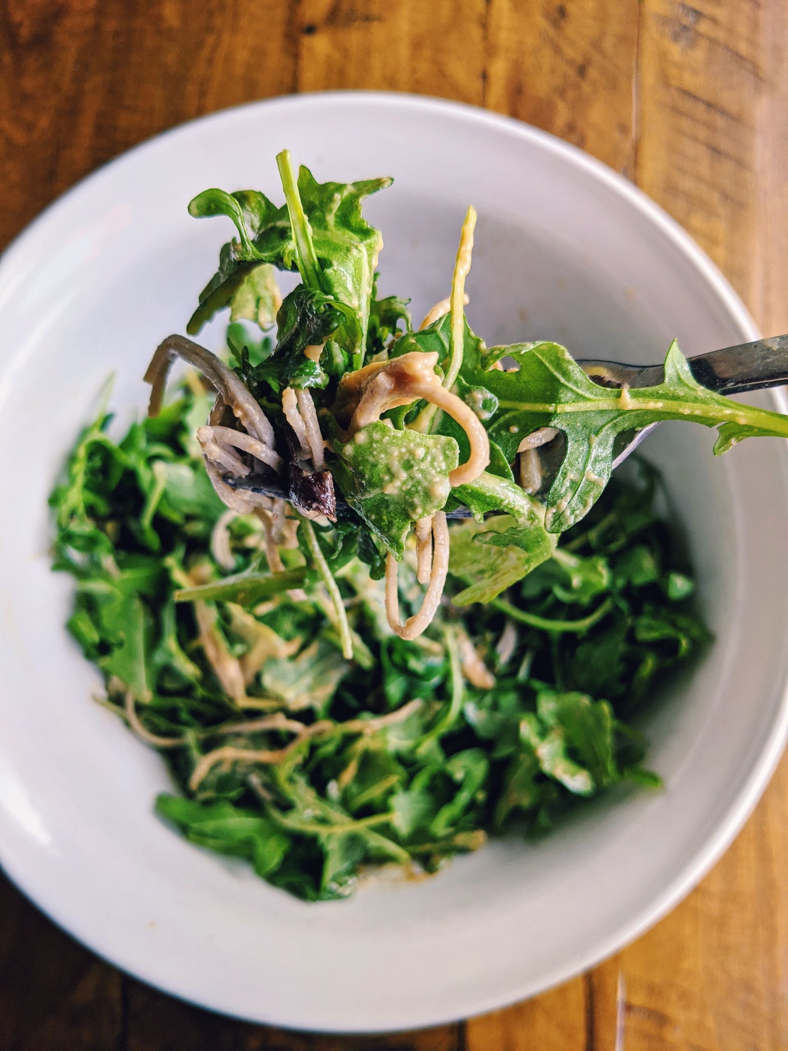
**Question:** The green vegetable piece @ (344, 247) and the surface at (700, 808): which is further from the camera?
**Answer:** The surface at (700, 808).

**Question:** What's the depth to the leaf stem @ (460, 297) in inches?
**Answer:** 8.3 in.

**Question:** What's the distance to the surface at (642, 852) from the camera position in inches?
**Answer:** 10.9 in.

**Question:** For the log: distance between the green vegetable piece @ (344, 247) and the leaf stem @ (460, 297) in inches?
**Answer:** 1.0 in.

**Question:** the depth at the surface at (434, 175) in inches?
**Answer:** 11.5 in.

